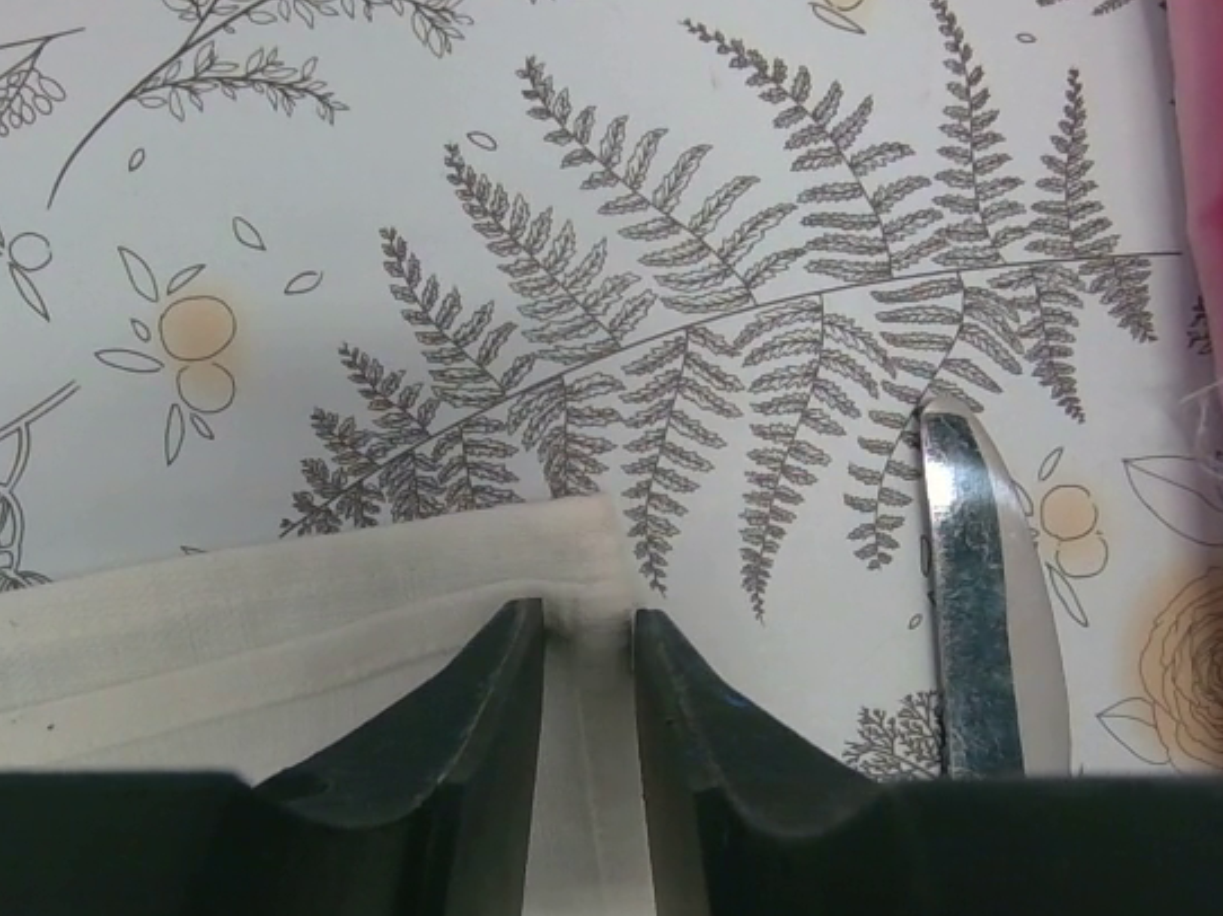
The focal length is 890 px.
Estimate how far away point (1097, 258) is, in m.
0.15
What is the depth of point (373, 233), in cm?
14.9
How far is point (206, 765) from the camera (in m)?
0.16
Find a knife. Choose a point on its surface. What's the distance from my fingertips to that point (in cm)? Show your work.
Where the fingertips would meet: pixel (585, 627), depth ≈ 14.9 cm
Knife: pixel (1000, 659), depth ≈ 15.5 cm
Ahead = object depth − fingertip depth = 15.5 − 14.9 = 0.6 cm
Right of the fingertips ≈ 7.3 cm
Down from the fingertips ≈ 0.7 cm
Straight-line distance = √(ahead² + right² + down²) = √(0.6² + 7.3² + 0.7²) = 7.4 cm
